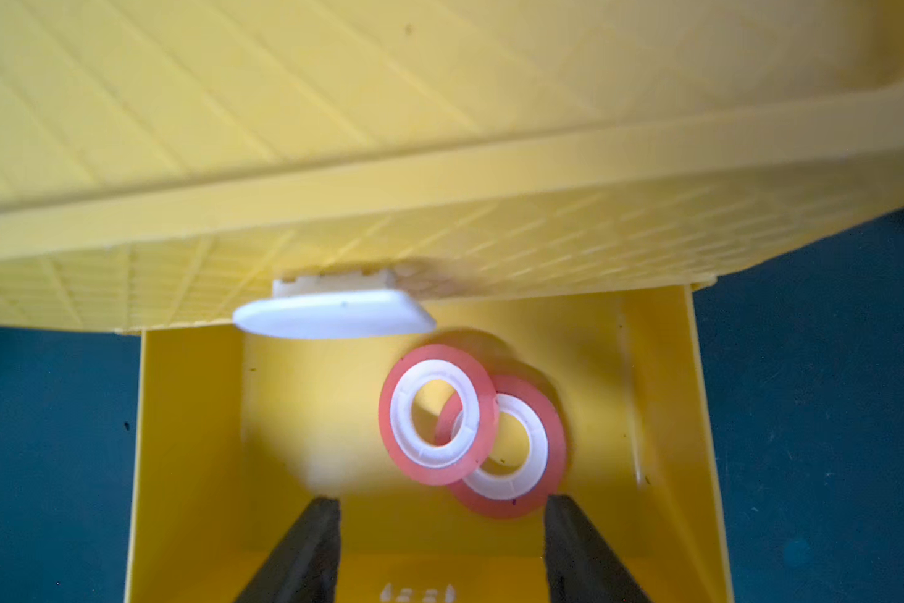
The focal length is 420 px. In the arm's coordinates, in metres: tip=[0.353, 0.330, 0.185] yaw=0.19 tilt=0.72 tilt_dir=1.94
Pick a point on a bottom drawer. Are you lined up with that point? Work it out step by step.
Bottom drawer: at (255, 410)
Spot straight below the gripper: (465, 478)
Gap right in the image ~ -0.098 m
Gap up in the image ~ 0.023 m
Image right, in the arm's axes = (cos(yaw), sin(yaw)) = (cos(0.19), sin(0.19)) = (0.982, 0.189)
Image up, in the arm's axes = (-sin(yaw), cos(yaw)) = (-0.189, 0.982)
Move = gap right * image right + gap up * image up = -0.098 * (0.982, 0.189) + 0.023 * (-0.189, 0.982) = (-0.101, 0.004) m
New position = tip + move = (0.353, 0.330) + (-0.101, 0.004) = (0.252, 0.334) m
Length of the move = sqrt((-0.101)**2 + 0.004**2) = 0.101 m
Lined up (within 0.02 m)? 0.101 >= 0.02, so no
